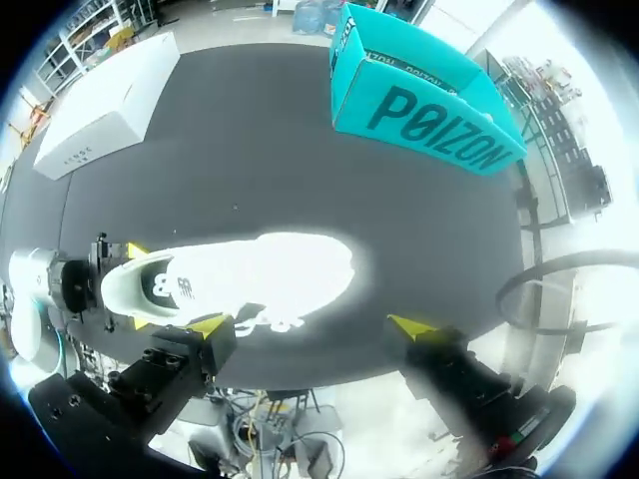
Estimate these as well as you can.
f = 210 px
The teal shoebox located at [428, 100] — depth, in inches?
About 8.3 inches
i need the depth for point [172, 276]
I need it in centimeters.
About 20.6 centimeters
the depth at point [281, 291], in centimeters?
About 21.9 centimeters
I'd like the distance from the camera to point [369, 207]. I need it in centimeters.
About 31.0 centimeters
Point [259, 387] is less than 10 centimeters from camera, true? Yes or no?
No
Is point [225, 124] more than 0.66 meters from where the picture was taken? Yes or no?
No
